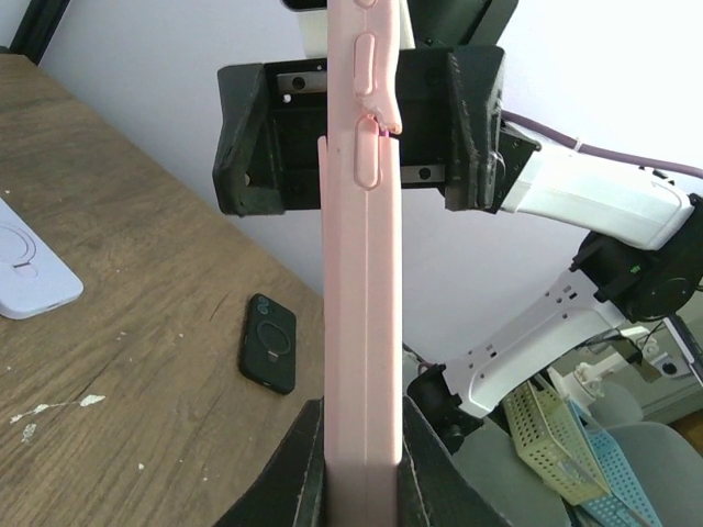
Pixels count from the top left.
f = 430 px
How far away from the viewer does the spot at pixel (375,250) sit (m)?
0.071m
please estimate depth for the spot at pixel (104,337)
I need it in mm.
407mm
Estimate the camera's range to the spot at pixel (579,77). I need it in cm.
64.0cm
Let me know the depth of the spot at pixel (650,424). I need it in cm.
122.3cm
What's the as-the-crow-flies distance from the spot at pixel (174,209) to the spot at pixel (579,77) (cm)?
63.7cm
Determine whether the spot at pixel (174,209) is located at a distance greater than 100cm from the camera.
no
